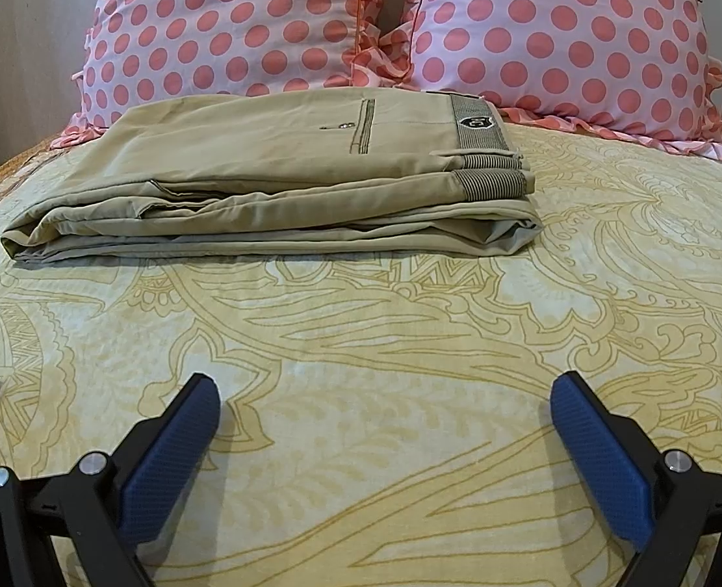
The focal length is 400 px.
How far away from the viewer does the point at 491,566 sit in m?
0.078

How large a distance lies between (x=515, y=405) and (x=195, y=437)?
3.65 inches

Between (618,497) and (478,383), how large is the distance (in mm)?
61

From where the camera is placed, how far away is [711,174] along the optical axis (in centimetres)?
27.4

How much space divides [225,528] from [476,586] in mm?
65

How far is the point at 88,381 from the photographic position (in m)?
0.122

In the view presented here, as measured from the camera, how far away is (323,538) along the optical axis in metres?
0.087

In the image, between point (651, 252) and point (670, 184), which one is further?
point (670, 184)

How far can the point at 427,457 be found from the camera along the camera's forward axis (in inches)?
4.08

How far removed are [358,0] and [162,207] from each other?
0.380 metres

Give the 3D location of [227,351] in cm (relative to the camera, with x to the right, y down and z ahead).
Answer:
(-4.7, 2.1, 13.6)

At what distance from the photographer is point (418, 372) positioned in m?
0.126

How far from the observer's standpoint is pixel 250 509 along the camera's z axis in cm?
9.3

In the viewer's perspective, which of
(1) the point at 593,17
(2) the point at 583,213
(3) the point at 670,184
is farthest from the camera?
(1) the point at 593,17

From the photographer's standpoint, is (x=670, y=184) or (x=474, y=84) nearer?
(x=670, y=184)

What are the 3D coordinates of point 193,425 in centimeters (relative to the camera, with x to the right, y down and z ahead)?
(-4.5, 3.5, 9.6)

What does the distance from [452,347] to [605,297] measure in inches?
2.90

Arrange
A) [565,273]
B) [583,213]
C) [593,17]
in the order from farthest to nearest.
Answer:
[593,17] → [583,213] → [565,273]

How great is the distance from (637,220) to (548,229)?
0.070m

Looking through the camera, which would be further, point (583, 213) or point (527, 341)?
point (583, 213)

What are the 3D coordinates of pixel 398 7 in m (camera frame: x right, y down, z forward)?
(0.044, -0.376, 0.429)

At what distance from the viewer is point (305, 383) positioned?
12.5 cm

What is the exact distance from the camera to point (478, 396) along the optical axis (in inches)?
4.61
